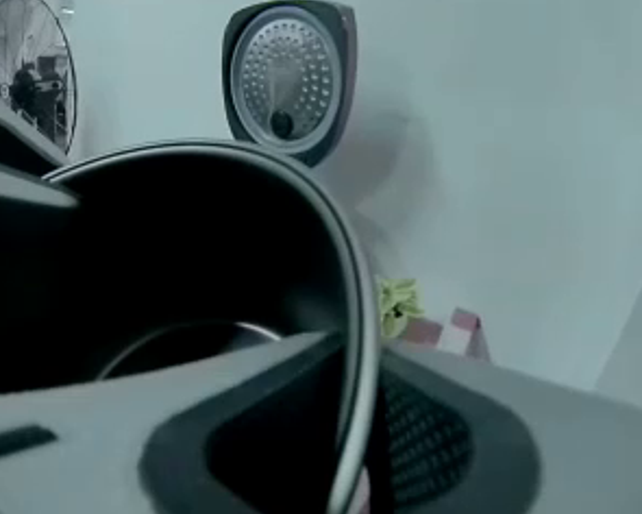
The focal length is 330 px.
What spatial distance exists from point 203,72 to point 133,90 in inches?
18.38

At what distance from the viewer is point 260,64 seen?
47.9cm

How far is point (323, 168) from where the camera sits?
0.633 m

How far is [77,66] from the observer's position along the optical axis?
1.385m

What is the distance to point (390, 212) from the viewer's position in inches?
22.76

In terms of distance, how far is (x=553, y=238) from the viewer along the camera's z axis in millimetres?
428

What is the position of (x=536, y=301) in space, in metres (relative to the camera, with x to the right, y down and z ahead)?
(0.341, 0.086, 0.474)

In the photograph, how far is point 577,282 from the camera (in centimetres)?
42.6

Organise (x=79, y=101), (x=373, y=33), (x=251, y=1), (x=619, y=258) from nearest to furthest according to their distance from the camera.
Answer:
(x=619, y=258), (x=373, y=33), (x=251, y=1), (x=79, y=101)

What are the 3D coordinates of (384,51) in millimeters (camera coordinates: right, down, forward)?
(105, -350, 483)

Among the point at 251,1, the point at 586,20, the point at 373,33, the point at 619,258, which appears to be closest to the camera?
the point at 586,20

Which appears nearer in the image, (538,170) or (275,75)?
(538,170)

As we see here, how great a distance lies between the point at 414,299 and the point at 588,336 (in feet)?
0.977

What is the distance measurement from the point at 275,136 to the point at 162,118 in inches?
25.71

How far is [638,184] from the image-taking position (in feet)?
1.071

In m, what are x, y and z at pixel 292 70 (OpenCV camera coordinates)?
(-0.049, -0.281, 0.450)

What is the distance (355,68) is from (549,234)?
38.0cm

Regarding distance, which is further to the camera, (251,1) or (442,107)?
(251,1)

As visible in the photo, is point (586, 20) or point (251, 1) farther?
point (251, 1)

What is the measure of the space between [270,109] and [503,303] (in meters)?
0.507

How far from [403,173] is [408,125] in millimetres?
83

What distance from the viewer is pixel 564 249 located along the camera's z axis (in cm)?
42.3

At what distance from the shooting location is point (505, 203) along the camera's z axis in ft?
1.491
